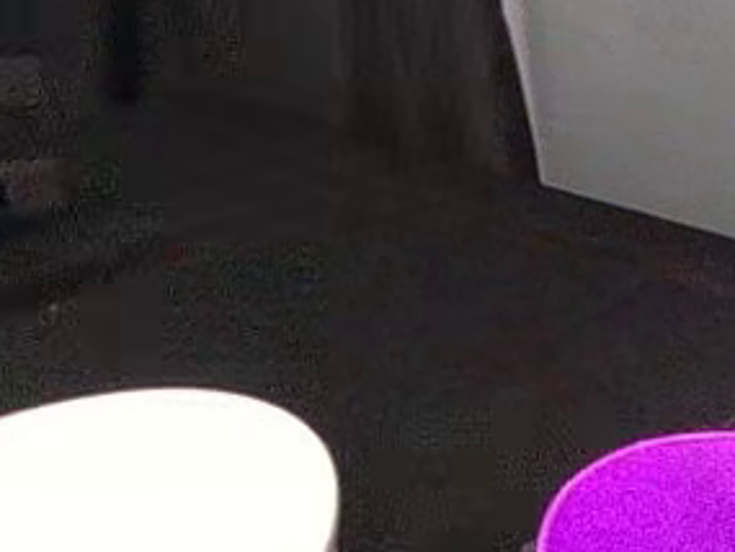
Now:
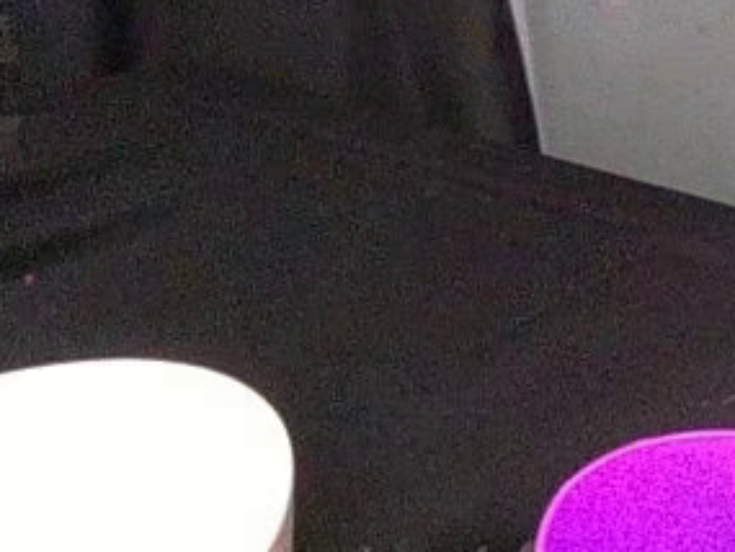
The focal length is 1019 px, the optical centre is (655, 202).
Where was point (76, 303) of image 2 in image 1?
[100, 332]
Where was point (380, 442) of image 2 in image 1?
[399, 464]
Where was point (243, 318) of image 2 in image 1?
[263, 347]
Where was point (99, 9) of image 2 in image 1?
[110, 43]
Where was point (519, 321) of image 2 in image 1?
[528, 348]
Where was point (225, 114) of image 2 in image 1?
[236, 147]
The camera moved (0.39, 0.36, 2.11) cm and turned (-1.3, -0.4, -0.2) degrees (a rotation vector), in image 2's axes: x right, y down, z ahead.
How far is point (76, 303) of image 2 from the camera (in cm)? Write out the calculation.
Match in image 1: (100, 332)
Lens distortion: small
With the camera's turn undone = (100, 332) rotated by (1.3, 0.4, 0.2) degrees = (110, 306)
Disparity in x = 110 - 76 = 34 px
Pixels from centre = 110 - 655 = -545 px
Depth = (focal length * move right - pixels from centre * move ahead) / disparity = (1019 * 0.39 - (-545) * 2.11) / 34 = (397.41 - (-1149.95)) / 34 = 1547.36 / 34 = 45.5 cm
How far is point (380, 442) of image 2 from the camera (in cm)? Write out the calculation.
Match in image 1: (399, 464)
Lens distortion: small
With the camera's turn undone = (399, 464) rotated by (1.3, 0.4, 0.2) degrees = (407, 438)
Disparity in x = 407 - 380 = 27 px
Pixels from centre = 407 - 655 = -248 px
Depth = (focal length * move right - pixels from centre * move ahead) / disparity = (1019 * 0.39 - (-248) * 2.11) / 27 = (397.41 - (-523.28)) / 27 = 920.69 / 27 = 34.1 cm
